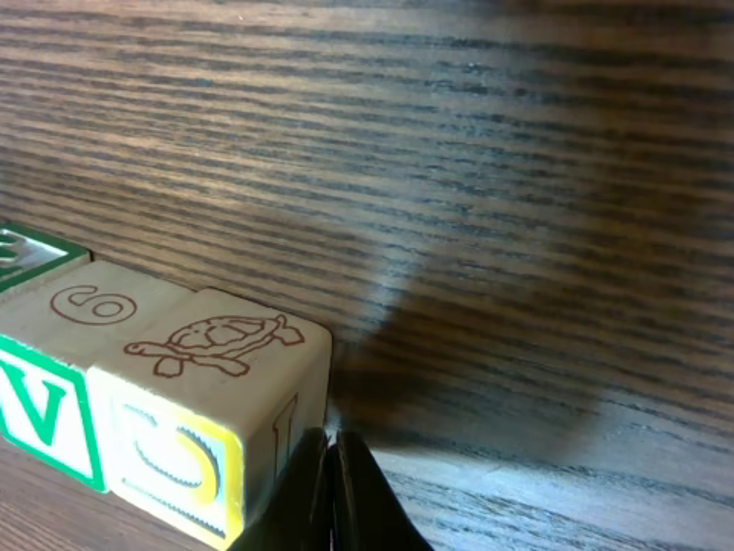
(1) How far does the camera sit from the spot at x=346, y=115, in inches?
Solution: 3.0 inches
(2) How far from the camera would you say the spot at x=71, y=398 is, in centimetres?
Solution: 8.1 centimetres
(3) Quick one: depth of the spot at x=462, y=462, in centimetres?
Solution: 9.5 centimetres
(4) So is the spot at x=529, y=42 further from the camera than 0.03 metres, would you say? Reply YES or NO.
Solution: YES
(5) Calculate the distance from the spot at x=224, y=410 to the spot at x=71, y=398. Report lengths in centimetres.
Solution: 3.1 centimetres
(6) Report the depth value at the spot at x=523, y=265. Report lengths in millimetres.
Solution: 75 millimetres
